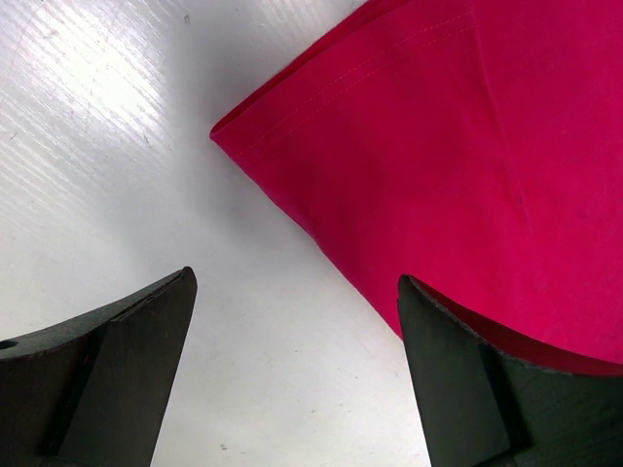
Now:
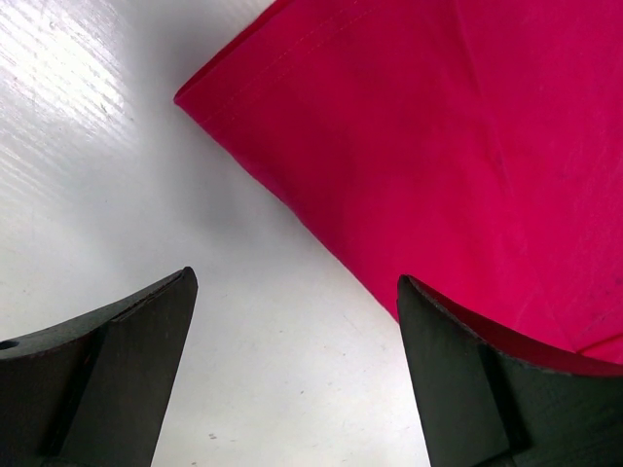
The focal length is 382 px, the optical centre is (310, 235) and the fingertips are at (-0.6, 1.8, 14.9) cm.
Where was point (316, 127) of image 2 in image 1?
[341, 164]
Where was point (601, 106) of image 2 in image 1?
out of view
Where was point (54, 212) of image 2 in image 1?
[95, 229]
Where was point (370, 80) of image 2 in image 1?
[395, 122]
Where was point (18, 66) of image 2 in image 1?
[76, 101]
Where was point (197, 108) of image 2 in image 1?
[230, 144]
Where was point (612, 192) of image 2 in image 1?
out of view
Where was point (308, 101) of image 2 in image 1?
[334, 139]
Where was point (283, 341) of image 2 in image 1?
[298, 361]
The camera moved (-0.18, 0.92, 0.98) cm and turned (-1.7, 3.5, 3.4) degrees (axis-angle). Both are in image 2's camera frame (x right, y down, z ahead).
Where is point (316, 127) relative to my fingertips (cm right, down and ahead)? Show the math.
In image 1: (341, 164)
Lens distortion: small
Without the rotation = (341, 164) rotated by (1.7, -3.5, -3.4) degrees = (313, 151)
Disparity in y = 151 - 127 = 24 px
Pixels from centre = 151 - 235 = -84 px
Depth = (focal length * move down - pixels from centre * move ahead) / disparity = (382 * 0.92 - (-84) * 0.98) / 24 = (351.44 - (-82.32)) / 24 = 433.76 / 24 = 18.1 cm
Right of the camera = (x - centre x) * depth / focal length = (316 - 310) * 18.1 / 382 = 0.3 cm
Down from the camera = (y - centre y) * depth / focal length = (127 - 235) * 18.1 / 382 = -5.1 cm
From the fingertips = (right, down, depth) - fingertips = (0.3, -5.1, 18.1) - (-0.6, 1.8, 14.9) = (0.9, -6.9, 3.2) cm
Between the fingers? no
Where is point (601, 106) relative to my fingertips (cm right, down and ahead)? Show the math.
In image 1: out of view, so can't triangulate
Depth ~ 23.1 cm
Right of the camera ~ 17.8 cm
Down from the camera ~ -7.9 cm
From the fingertips = (right, down, depth) - fingertips = (17.8, -7.9, 23.1) - (-0.6, 1.8, 14.9) = (18.4, -9.7, 8.2) cm
Between the fingers? no
